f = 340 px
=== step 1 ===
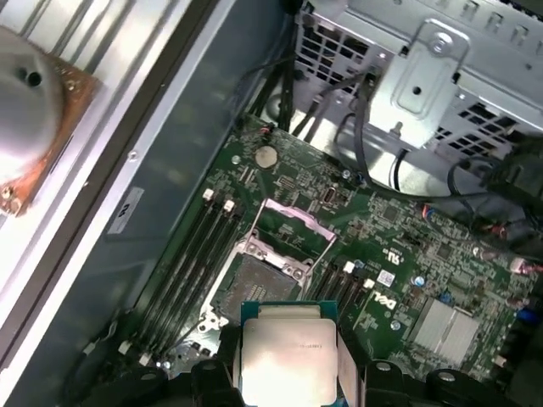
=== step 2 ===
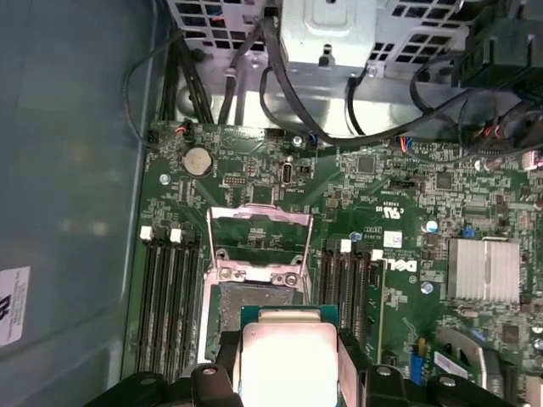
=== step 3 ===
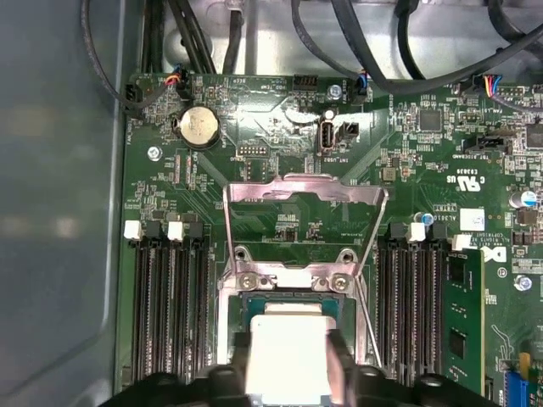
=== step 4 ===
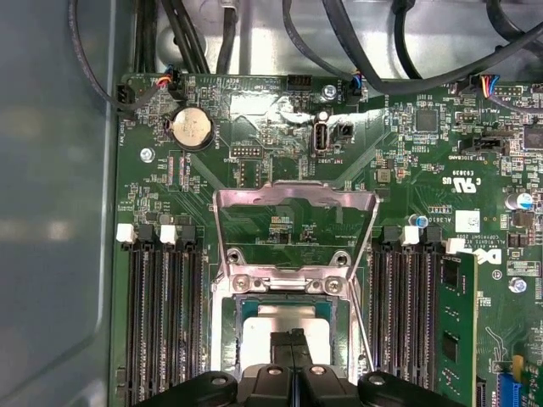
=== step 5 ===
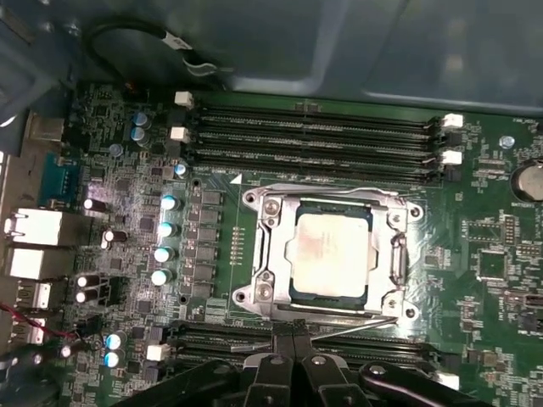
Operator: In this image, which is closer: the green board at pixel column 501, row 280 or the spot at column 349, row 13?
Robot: the spot at column 349, row 13
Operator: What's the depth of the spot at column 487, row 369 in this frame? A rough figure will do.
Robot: about 18 cm
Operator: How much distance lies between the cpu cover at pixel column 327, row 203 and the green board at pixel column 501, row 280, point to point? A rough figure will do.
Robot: about 11 cm
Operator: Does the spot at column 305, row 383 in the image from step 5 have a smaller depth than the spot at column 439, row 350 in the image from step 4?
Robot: yes
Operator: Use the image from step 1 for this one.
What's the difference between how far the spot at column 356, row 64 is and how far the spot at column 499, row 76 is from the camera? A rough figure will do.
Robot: about 4 cm
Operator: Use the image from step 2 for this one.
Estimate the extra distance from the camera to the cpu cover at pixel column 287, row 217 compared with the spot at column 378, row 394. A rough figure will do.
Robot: about 15 cm
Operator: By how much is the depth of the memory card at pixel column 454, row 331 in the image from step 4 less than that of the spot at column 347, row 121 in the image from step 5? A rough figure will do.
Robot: 4 cm
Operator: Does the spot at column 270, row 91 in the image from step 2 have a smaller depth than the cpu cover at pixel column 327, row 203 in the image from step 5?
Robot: no
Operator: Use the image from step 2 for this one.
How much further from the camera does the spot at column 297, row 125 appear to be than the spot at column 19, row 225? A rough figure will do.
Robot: about 13 cm
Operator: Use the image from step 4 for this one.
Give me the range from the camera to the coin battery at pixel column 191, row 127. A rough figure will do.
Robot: about 17 cm
